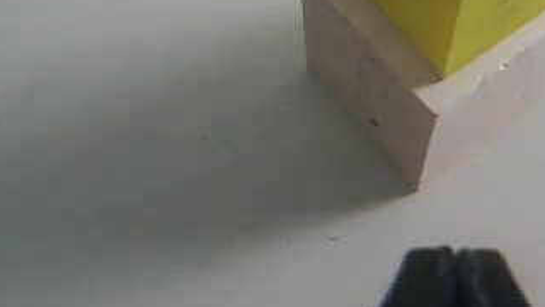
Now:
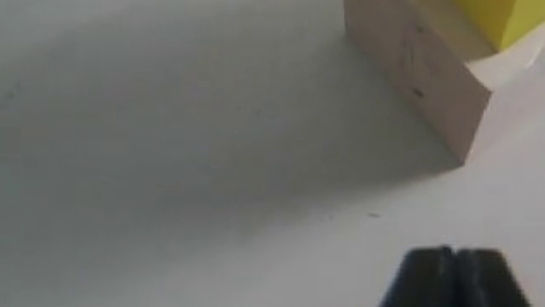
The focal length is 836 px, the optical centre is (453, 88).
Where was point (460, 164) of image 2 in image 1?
[413, 190]
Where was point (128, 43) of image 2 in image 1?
[99, 79]
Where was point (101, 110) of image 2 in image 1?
[72, 142]
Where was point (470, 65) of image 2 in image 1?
[418, 91]
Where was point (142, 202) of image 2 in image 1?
[110, 228]
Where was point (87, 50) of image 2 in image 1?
[60, 86]
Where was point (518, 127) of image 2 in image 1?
[468, 155]
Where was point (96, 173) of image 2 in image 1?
[66, 201]
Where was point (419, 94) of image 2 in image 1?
[375, 124]
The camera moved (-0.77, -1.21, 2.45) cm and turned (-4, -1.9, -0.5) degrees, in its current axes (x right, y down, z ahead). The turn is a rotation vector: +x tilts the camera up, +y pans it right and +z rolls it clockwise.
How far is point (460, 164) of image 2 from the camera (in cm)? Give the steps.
Match in image 1: (413, 190)
Lens distortion: small
Corrected for the turn = (413, 190) rotated by (4, 1.9, 0.5) degrees = (440, 131)
Shift in y = 131 - 164 = -33 px
Pixels from centre = 131 - 88 = 43 px
Depth = (focal length × move down - pixels from centre × move ahead) / shift = (836 × (-1.21) - 43 × 2.45) / (-33) = (-1011.56 - 105.35) / (-33) = -1116.91 / (-33) = 33.8 cm
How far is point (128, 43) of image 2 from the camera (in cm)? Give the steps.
Match in image 1: (99, 79)
Lens distortion: small
Corrected for the turn = (99, 79) rotated by (4, 1.9, 0.5) degrees = (131, 18)
Shift in y = 18 - 43 = -25 px
Pixels from centre = 18 - 88 = -70 px
Depth = (focal length × move down - pixels from centre × move ahead) / shift = (836 × (-1.21) - (-70) × 2.45) / (-25) = (-1011.56 - (-171.5)) / (-25) = -840.06 / (-25) = 33.6 cm
